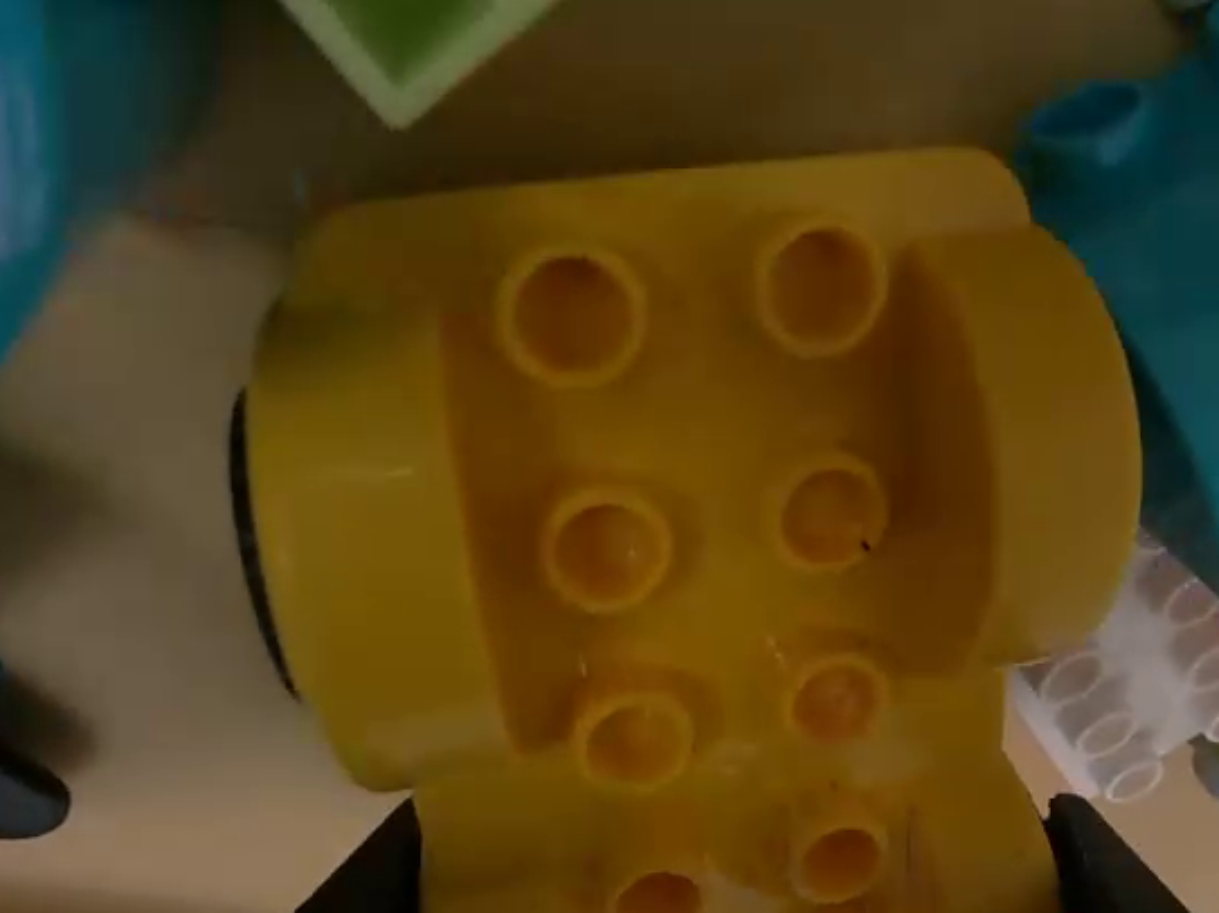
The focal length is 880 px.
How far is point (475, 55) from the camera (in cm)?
4.0
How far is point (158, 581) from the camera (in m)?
0.078
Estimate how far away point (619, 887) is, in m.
0.072
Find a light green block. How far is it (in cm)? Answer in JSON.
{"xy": [403, 46], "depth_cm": 4.0}
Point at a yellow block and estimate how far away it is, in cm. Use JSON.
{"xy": [673, 489], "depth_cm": 6.2}
